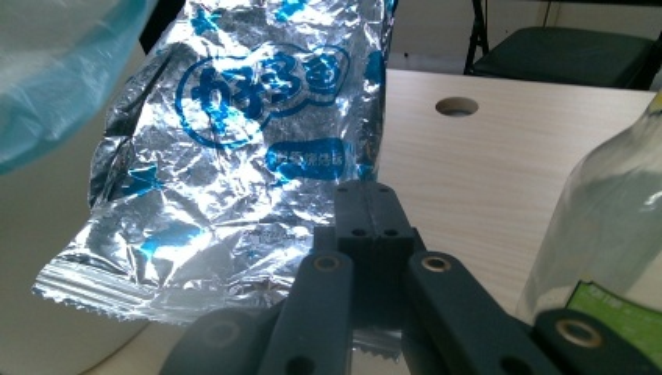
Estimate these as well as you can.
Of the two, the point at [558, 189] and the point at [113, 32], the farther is the point at [558, 189].
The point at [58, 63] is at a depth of fifteen centimetres.
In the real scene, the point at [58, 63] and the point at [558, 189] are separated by thirty-five centimetres, point to point.
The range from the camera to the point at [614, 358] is five centimetres.
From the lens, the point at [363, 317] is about eight centimetres away.
